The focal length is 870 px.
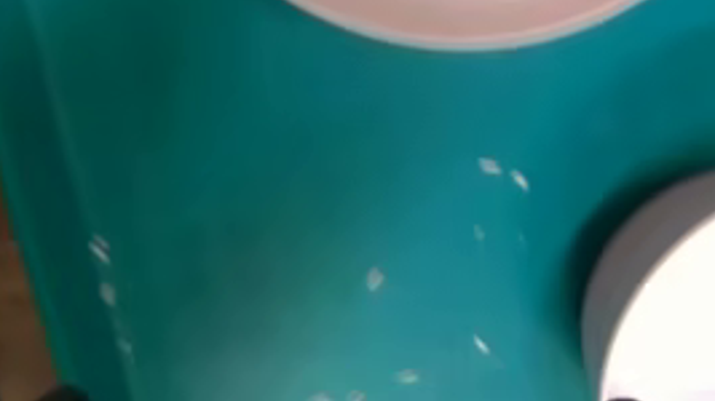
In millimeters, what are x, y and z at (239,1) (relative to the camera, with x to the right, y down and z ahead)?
(-33, -57, 243)

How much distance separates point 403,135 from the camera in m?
0.262

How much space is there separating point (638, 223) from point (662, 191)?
14 mm

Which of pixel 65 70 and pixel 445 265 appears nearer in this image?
pixel 65 70

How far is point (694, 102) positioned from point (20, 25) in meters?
0.202

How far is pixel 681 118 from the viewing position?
0.887 feet

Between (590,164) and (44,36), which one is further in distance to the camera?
(590,164)

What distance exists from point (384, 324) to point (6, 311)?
11.7 centimetres

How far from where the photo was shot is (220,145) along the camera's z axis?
257mm

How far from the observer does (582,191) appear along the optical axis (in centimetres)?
27.5

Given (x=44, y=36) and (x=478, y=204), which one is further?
(x=478, y=204)

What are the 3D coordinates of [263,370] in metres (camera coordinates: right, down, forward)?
(-0.030, 0.054, 0.284)

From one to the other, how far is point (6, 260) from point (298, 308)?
90 millimetres

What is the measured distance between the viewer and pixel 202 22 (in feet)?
0.801

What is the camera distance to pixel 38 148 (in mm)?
244

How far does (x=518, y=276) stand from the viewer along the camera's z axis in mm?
282

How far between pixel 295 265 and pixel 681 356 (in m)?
0.135

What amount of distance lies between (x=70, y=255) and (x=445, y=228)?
113mm

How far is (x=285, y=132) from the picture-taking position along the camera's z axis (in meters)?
0.258

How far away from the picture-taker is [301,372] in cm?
28.5

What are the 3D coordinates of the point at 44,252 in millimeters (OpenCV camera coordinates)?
(-89, 15, 249)
